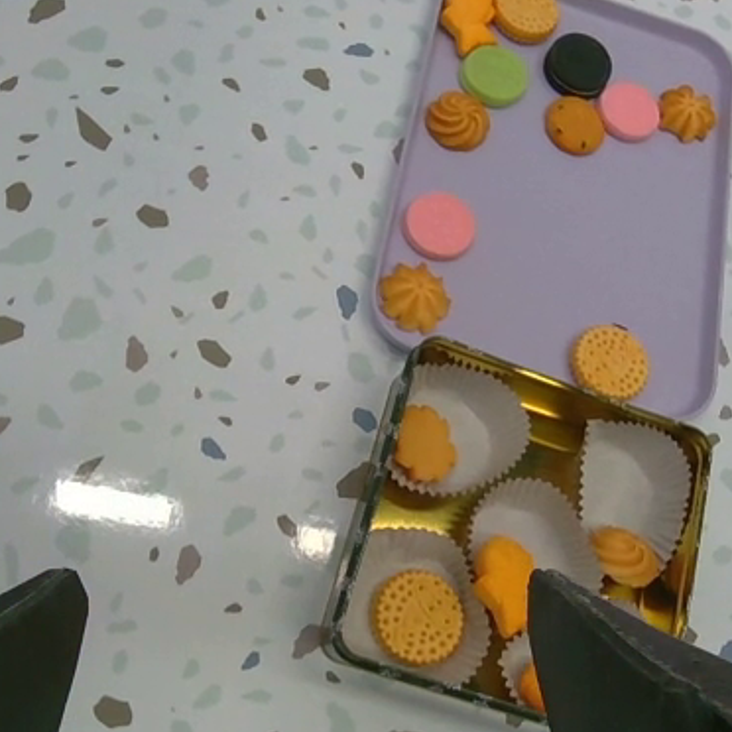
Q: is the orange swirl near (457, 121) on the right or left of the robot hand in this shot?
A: Right
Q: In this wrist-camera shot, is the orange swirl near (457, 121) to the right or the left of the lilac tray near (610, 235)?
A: Left
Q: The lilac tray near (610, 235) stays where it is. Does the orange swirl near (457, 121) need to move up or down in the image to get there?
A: Down
